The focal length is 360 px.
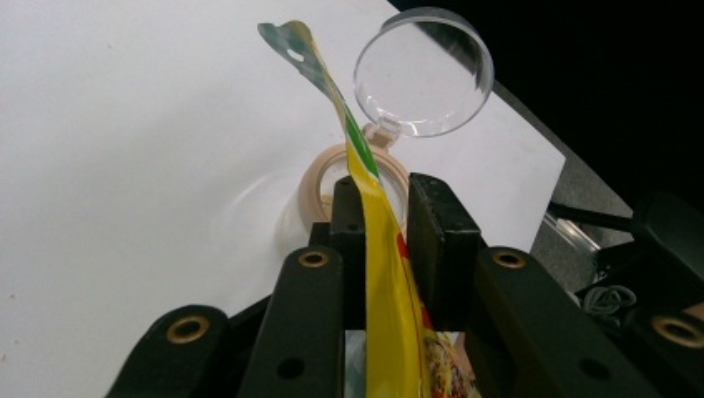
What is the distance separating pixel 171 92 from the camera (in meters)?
0.31

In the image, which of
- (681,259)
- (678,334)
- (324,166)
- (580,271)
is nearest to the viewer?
(678,334)

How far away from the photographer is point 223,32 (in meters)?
0.35

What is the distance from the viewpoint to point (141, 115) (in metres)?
0.29

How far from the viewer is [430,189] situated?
98 millimetres

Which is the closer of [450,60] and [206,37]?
[450,60]

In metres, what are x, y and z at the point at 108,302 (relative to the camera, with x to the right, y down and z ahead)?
(-0.162, 0.069, 0.237)

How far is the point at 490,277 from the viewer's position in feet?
0.23

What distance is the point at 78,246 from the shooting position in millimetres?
243

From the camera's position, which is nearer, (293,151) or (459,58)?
(459,58)

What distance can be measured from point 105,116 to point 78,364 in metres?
0.18

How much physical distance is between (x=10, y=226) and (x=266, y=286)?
17.0 cm

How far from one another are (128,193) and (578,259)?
1.52 m

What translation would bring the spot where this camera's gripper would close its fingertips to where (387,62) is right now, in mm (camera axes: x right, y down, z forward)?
(11, -82, 99)

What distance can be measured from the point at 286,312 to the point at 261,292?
22.9 cm

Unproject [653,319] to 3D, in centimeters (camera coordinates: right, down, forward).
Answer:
(5.6, 2.2, 6.6)

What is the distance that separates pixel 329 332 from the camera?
0.186ft

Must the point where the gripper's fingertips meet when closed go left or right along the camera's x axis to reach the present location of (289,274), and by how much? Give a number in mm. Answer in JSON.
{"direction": "left", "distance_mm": 22}

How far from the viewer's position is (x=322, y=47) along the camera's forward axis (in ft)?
1.28

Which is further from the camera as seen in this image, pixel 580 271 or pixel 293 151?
pixel 580 271

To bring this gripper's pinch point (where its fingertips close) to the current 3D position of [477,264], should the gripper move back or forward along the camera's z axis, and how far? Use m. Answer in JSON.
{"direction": "back", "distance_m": 0.036}

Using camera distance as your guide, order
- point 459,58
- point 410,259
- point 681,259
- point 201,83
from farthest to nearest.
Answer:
point 681,259, point 201,83, point 459,58, point 410,259

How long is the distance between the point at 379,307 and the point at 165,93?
29.8 cm

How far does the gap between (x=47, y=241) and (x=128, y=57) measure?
0.16m

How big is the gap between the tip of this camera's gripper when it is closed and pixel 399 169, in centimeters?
13.7

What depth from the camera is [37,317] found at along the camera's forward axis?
0.22 meters

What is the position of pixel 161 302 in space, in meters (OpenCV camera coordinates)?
(-0.132, 0.072, 0.249)
